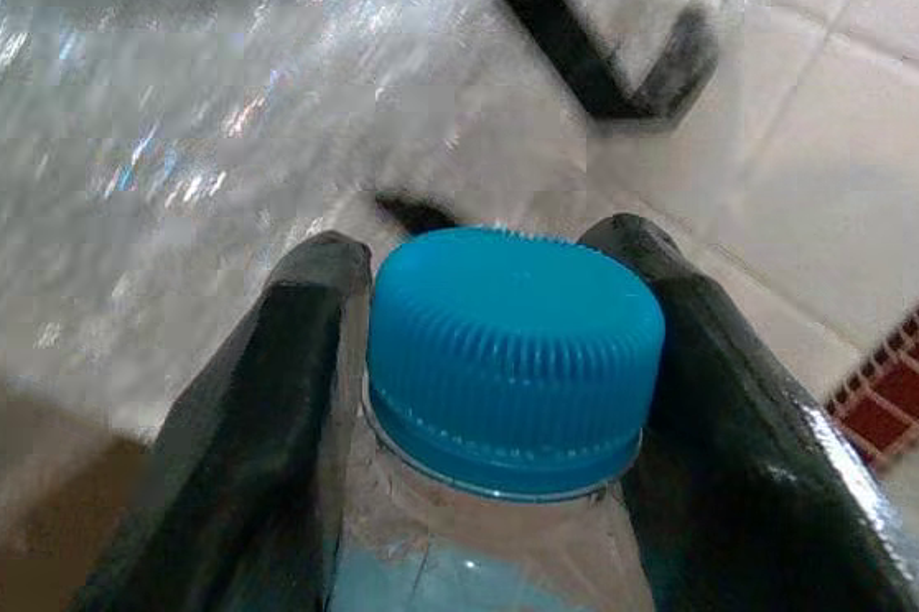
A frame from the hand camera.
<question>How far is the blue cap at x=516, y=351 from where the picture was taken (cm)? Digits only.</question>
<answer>6.1</answer>
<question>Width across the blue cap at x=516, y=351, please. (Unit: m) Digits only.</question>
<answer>0.029</answer>
